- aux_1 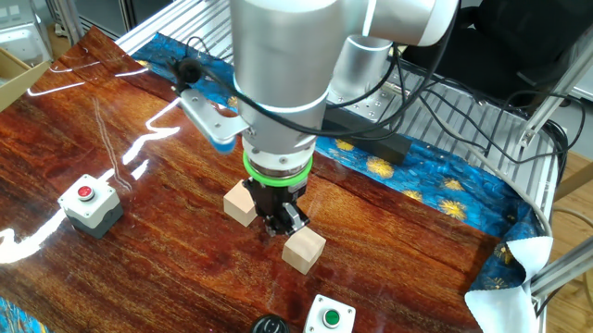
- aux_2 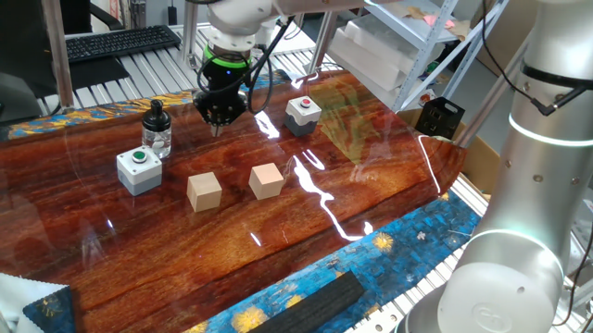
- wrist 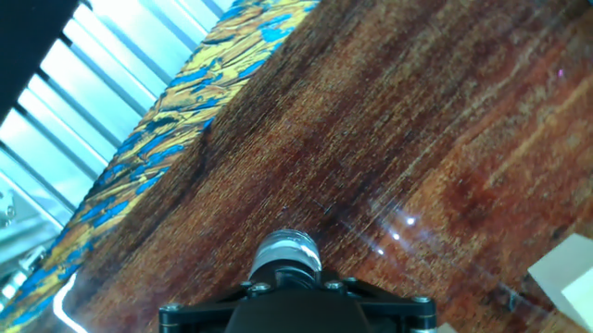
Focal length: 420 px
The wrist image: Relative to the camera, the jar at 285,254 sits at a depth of 31.6 centimetres.
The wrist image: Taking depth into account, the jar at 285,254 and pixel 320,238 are 10.8 centimetres apart.
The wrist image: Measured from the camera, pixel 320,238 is 42.0 centimetres away.
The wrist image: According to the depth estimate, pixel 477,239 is 42.2 centimetres from the camera.
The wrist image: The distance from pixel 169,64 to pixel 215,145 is 8.7 centimetres.
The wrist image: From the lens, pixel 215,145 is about 40.5 centimetres away.
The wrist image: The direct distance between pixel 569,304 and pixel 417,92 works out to 23.7 centimetres.
